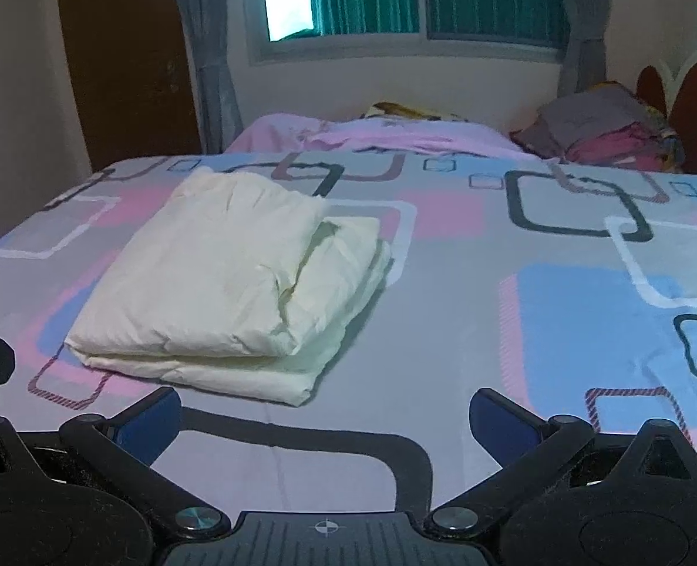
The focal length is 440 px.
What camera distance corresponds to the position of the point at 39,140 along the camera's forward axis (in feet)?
7.230

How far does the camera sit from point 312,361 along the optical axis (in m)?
0.361

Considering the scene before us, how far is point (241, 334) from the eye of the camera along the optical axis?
327mm

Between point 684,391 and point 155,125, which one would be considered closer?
point 684,391

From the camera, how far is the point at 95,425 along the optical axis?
0.083 metres

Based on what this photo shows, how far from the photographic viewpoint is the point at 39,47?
1.986 metres

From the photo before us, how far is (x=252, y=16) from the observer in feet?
6.706

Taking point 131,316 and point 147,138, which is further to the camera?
point 147,138

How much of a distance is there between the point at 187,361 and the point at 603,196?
753 mm

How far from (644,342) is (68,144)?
10.534ft

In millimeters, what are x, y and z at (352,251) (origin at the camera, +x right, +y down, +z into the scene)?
(4, -30, 427)

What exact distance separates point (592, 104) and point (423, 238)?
1679 mm

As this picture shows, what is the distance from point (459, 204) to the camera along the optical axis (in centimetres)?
67.5

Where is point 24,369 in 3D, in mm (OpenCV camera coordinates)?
(-371, 98, 401)

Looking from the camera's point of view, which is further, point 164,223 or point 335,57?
point 335,57

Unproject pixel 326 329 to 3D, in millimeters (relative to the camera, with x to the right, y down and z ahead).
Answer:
(-19, 40, 378)

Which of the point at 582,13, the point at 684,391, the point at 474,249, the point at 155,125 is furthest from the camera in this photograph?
the point at 155,125

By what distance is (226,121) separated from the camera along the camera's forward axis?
7.371 ft

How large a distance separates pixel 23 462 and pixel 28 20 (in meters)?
3.082

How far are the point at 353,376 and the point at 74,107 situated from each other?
2.960m

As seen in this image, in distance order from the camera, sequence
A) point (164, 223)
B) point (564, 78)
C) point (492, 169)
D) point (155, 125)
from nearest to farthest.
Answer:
point (164, 223) → point (492, 169) → point (564, 78) → point (155, 125)

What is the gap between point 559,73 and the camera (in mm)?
1971

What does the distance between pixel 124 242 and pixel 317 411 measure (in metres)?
0.475
